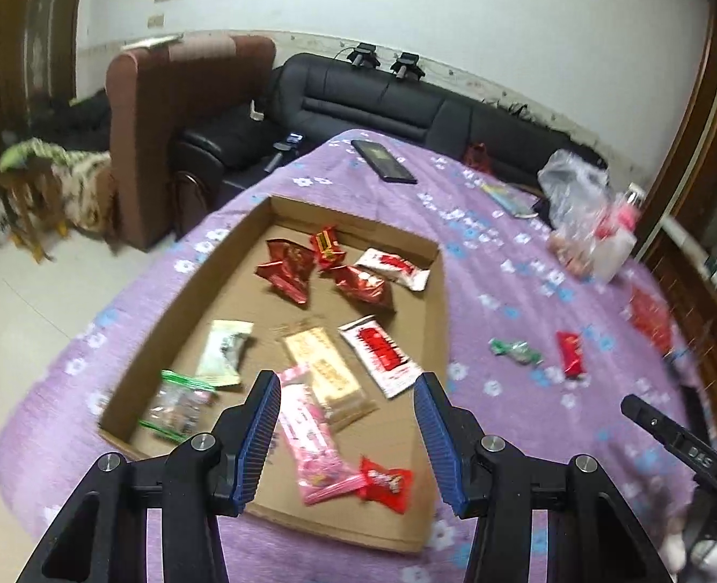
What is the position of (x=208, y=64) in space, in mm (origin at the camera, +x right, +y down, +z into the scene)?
(-623, -974, 1055)

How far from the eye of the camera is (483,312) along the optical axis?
35.7 cm

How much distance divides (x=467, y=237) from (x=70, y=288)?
1.576 meters

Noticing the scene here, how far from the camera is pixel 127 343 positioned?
213 millimetres

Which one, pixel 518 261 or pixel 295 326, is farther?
pixel 518 261

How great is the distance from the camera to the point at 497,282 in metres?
0.407

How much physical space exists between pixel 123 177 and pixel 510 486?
151.2cm

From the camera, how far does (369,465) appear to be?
0.192 m

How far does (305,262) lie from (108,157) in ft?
4.738

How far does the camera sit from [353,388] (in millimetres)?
234

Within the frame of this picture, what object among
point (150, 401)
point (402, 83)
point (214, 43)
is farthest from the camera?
point (402, 83)

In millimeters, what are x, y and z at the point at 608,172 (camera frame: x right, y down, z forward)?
(1454, -701, 1415)

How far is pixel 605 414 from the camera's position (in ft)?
0.945

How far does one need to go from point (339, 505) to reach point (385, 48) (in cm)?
186.9

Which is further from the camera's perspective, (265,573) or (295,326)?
(295,326)

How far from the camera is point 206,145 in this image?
1108 mm

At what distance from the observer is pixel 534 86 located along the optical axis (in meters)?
1.304

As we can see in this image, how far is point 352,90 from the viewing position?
135.4cm

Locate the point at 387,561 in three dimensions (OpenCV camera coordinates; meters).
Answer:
(0.021, 0.171, 0.158)

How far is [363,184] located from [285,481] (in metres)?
0.443

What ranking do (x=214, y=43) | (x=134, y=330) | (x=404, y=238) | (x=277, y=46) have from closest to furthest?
(x=134, y=330) < (x=404, y=238) < (x=214, y=43) < (x=277, y=46)

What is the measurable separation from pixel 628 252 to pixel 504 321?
372 mm

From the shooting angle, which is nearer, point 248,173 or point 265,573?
point 265,573
